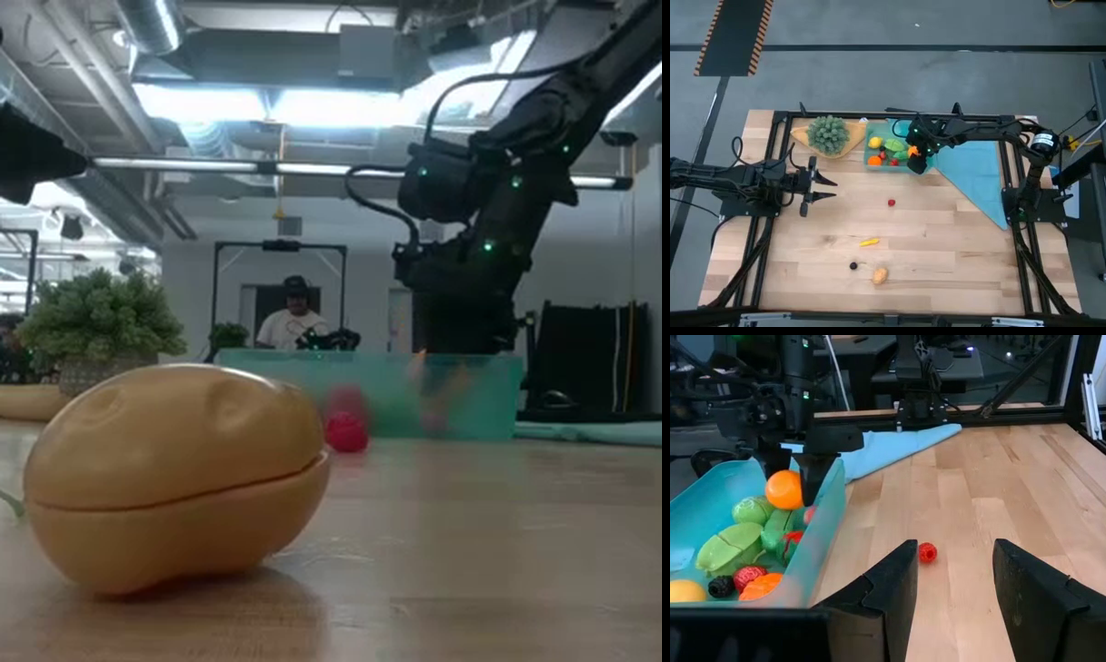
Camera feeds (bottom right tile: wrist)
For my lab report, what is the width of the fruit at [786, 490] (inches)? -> 1.6
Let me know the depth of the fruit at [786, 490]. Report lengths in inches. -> 13.9
